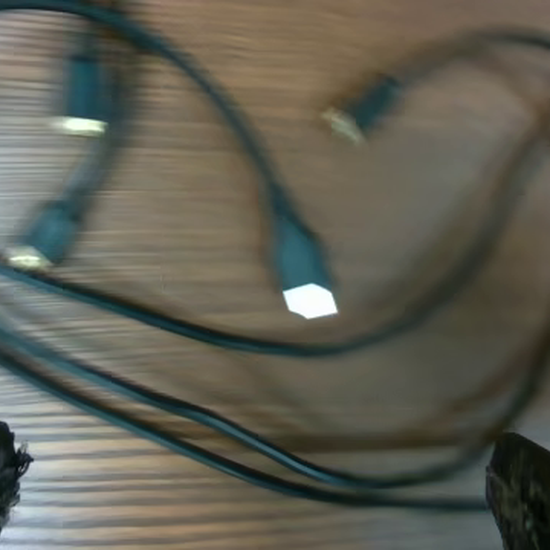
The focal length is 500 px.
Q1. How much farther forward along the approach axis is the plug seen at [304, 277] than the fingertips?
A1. 11.1 cm

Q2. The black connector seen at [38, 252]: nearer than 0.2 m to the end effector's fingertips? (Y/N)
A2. Y

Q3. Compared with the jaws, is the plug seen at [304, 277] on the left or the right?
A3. right

